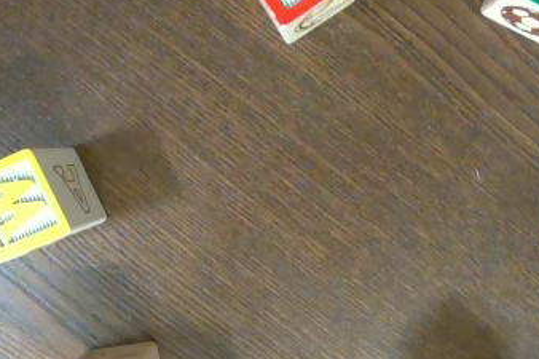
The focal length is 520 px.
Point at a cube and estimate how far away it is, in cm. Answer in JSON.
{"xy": [29, 198], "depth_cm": 16.8}
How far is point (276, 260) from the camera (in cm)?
20.3
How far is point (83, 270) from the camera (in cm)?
20.4
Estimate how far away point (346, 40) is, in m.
0.19
